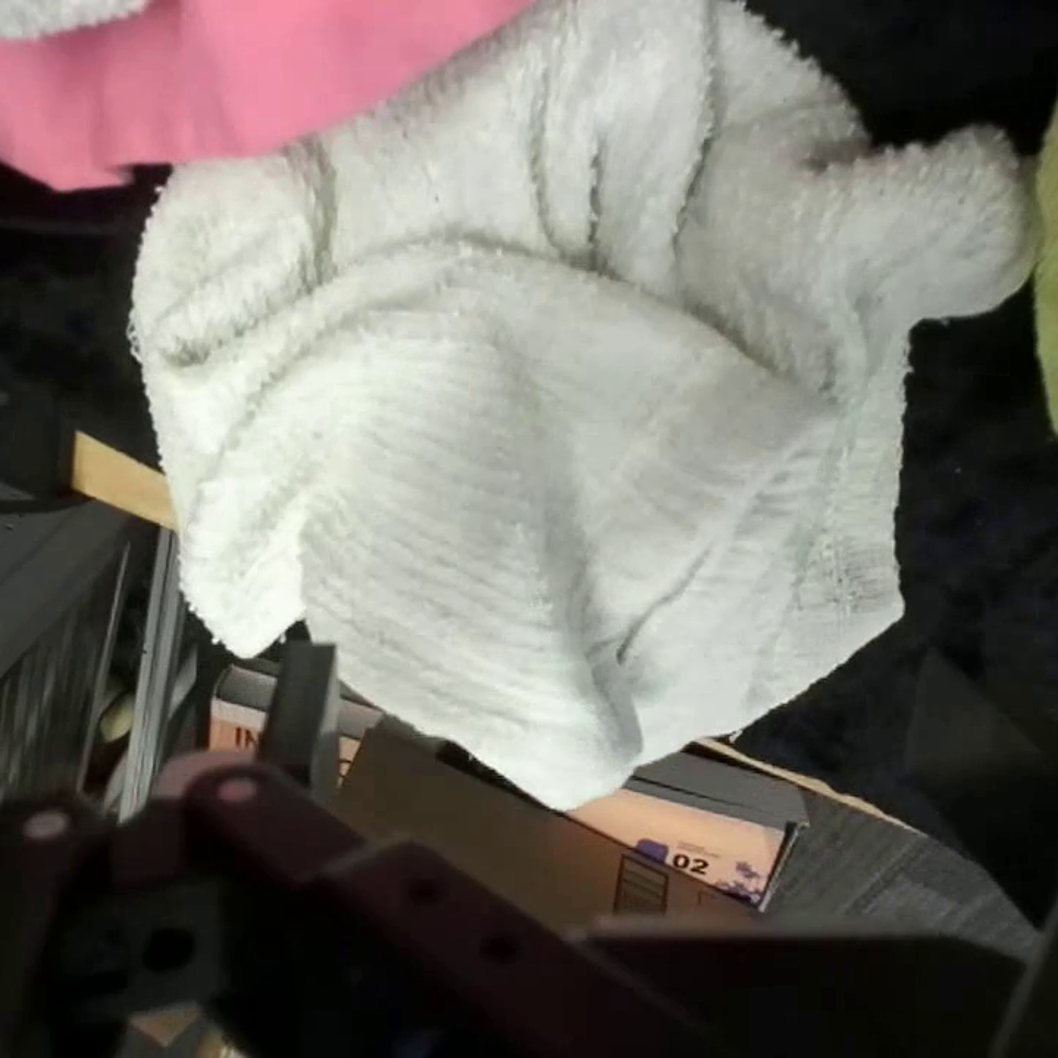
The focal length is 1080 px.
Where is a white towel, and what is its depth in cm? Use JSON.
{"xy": [529, 313], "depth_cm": 20.3}
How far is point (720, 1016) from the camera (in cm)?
8.4
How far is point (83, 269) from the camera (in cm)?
25.6
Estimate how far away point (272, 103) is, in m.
0.184
